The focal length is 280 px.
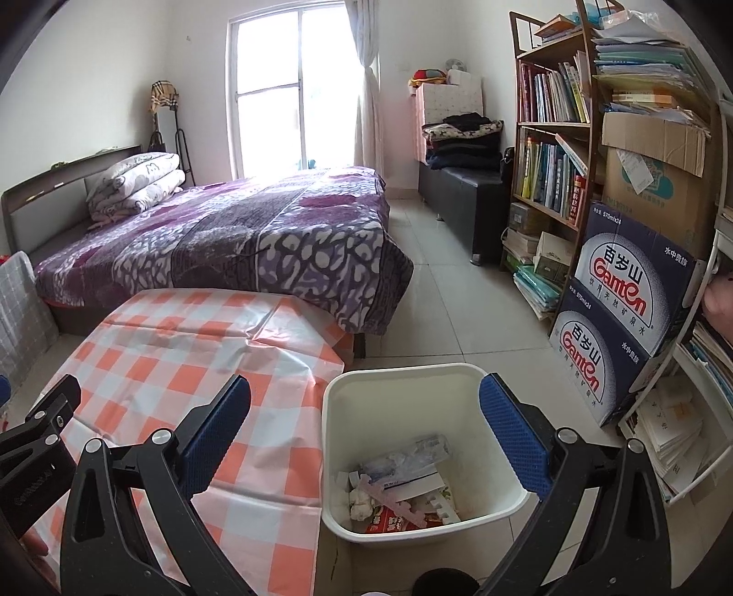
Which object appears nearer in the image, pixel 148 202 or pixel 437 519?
pixel 437 519

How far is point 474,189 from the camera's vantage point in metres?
1.054

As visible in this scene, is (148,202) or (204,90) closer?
(148,202)

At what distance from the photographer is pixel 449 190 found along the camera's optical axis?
4.668 ft

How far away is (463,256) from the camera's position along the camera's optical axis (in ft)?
4.369

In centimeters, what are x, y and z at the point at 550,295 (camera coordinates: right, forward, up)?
(57.5, 75.0, 1.1)

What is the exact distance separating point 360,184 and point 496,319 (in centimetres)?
73.2

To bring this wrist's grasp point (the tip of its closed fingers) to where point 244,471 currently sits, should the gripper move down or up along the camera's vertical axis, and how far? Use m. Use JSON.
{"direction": "down", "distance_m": 0.148}

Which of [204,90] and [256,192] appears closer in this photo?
[256,192]

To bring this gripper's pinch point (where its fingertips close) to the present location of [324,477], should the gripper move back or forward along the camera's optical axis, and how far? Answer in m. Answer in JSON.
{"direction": "forward", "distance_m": 0.109}

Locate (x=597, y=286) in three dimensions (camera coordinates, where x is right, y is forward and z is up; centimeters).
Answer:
(59.8, 55.0, 3.3)

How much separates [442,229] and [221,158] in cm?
220.2

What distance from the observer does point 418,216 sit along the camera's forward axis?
6.397 ft

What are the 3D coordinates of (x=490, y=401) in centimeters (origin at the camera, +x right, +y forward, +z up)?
(4.8, 9.8, -4.0)

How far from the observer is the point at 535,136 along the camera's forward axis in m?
0.801

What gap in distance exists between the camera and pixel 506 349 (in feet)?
2.522

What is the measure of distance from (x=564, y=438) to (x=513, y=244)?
1139 millimetres

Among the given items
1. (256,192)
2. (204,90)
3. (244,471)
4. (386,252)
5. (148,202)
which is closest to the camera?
(244,471)

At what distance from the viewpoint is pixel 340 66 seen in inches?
75.10

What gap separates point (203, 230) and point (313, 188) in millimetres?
522

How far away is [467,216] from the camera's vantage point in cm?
121.5

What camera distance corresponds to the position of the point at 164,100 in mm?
1629

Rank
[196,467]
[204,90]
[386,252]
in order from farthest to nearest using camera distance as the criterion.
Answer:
[204,90], [386,252], [196,467]

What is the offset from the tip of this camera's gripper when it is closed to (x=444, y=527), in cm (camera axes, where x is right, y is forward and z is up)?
(7.1, 6.1, -17.4)

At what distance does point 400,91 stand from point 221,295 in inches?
92.96

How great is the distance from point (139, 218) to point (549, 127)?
1.966 meters

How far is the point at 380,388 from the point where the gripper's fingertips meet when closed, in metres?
0.261
